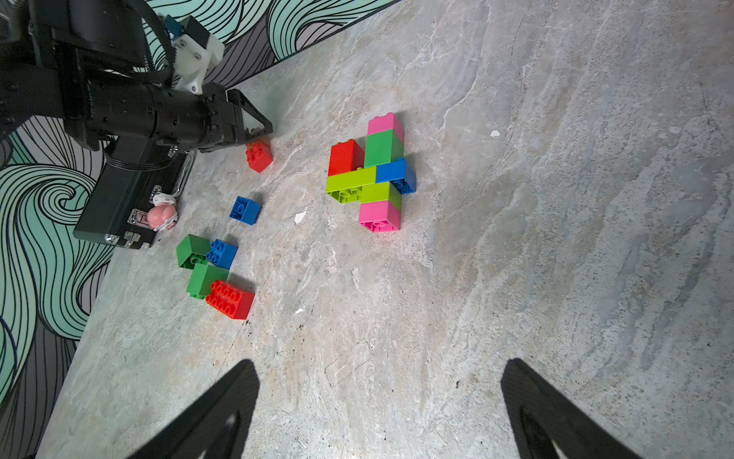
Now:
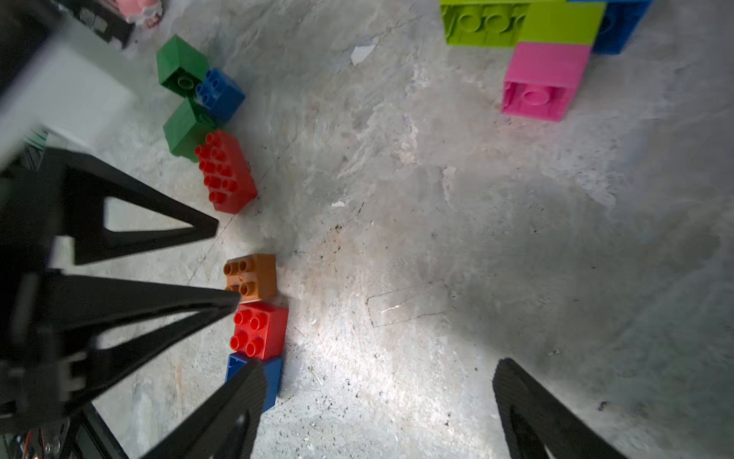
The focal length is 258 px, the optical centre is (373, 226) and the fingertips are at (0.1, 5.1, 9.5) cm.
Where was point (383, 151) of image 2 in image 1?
[320, 270]
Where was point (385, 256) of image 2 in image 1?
[330, 335]
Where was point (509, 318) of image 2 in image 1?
[402, 349]
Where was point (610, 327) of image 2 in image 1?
[448, 334]
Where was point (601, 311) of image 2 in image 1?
[442, 326]
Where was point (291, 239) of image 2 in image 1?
[273, 345]
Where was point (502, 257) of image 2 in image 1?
[391, 312]
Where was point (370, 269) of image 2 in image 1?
[324, 347]
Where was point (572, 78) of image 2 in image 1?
[385, 215]
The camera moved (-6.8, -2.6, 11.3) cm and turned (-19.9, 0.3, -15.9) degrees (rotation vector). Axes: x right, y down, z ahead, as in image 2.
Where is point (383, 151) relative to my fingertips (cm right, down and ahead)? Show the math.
Same point in image 1: (320, 270)
Lens distortion: small
Corrected for the turn = (320, 270) rotated by (19.9, -0.3, 15.9) degrees = (320, 164)
Shift in x = 320 - 383 = -63 px
Pixels from centre = 320 - 373 = -53 px
Depth = (focal length * move right - pixels from centre * move ahead) / shift = (258 * (-6.8) - (-53) * 11.3) / (-63) = (-1754.4 - (-598.9)) / (-63) = -1155.5 / (-63) = 18.3 cm
Right of the camera ~ 0.7 cm
Down from the camera ~ -5.0 cm
From the fingertips = (right, down, depth) - fingertips = (0.7, -5.0, 18.3) - (0.1, 5.1, 9.5) = (0.6, -10.1, 8.8) cm
Between the fingers? no
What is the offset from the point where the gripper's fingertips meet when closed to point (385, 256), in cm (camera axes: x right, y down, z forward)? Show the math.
Same point in image 1: (330, 335)
Lens distortion: small
Corrected for the turn = (330, 335) rotated by (19.9, -0.3, 15.9) degrees = (317, 226)
Shift in x = 317 - 385 = -68 px
Pixels from centre = 317 - 373 = -56 px
Depth = (focal length * move right - pixels from centre * move ahead) / shift = (258 * (-6.8) - (-56) * 11.3) / (-68) = (-1754.4 - (-632.8)) / (-68) = -1121.6 / (-68) = 16.5 cm
Right of the camera = (x - centre x) * depth / focal length = (385 - 373) * 16.5 / 258 = 0.8 cm
Down from the camera = (y - centre y) * depth / focal length = (256 - 226) * 16.5 / 258 = 1.9 cm
From the fingertips = (right, down, depth) - fingertips = (0.8, 1.9, 16.5) - (0.1, 5.1, 9.5) = (0.7, -3.2, 7.0) cm
Between the fingers? no
